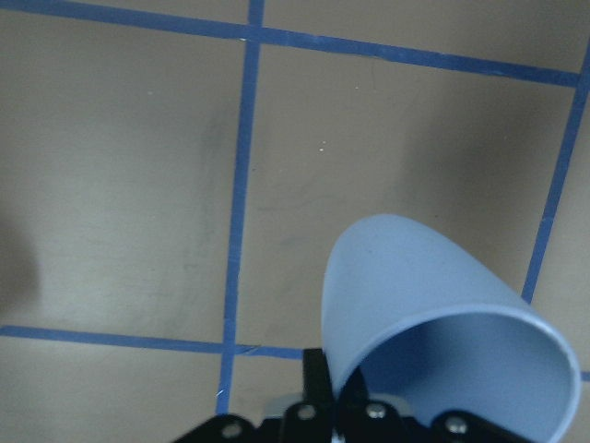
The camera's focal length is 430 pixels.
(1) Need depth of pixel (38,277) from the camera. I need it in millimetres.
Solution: 318 millimetres.
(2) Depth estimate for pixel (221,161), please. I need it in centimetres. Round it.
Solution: 30 centimetres.
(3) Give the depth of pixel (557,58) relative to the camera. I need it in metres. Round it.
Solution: 0.29 metres.
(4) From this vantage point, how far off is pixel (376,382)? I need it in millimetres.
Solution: 182 millimetres.
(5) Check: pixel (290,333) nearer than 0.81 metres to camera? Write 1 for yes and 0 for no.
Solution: 1
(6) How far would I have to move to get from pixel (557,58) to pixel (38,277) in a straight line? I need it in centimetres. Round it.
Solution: 40 centimetres.
